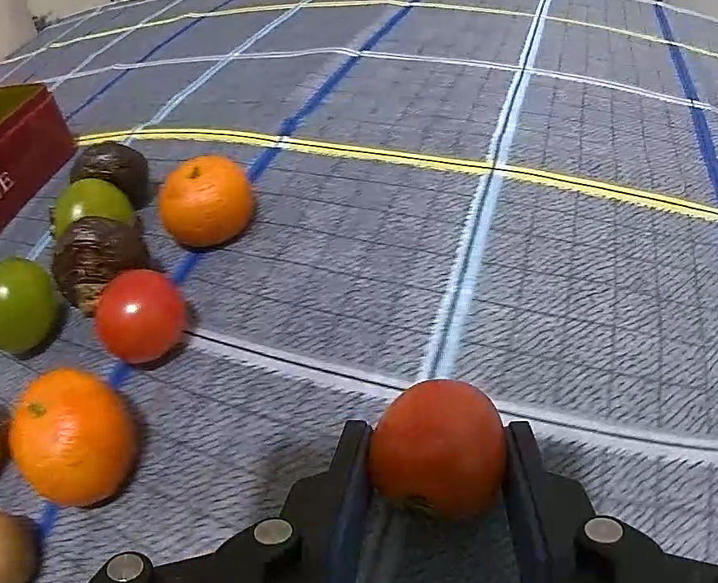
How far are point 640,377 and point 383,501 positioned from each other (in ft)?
0.28

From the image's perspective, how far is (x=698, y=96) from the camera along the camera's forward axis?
235 mm

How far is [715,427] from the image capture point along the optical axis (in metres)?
0.12

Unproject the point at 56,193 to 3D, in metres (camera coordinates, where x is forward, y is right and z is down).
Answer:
(0.250, -0.179, -0.057)

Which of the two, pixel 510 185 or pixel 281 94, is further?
pixel 281 94

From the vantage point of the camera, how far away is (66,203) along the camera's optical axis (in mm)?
180

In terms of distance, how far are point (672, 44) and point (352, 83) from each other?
0.24 metres

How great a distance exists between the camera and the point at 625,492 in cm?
11.0

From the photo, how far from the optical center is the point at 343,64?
0.948 ft

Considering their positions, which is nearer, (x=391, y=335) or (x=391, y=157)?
(x=391, y=335)

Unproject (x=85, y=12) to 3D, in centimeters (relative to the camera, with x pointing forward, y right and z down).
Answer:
(60.4, -44.0, -42.5)

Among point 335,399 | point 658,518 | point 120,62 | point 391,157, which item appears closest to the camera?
point 658,518

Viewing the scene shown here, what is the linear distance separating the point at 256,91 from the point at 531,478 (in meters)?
0.27

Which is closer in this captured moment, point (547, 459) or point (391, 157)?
point (547, 459)

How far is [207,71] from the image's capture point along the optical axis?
318mm

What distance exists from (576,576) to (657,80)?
0.30 meters

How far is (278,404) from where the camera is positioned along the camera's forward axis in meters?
0.14

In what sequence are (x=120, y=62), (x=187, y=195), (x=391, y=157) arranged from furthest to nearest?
(x=120, y=62)
(x=391, y=157)
(x=187, y=195)

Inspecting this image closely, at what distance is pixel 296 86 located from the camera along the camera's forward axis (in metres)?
0.28

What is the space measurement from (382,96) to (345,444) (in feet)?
0.67

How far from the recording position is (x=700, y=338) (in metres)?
0.14

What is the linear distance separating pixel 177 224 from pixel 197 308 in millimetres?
33

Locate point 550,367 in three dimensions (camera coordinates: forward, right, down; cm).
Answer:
(13.9, 5.6, 2.3)
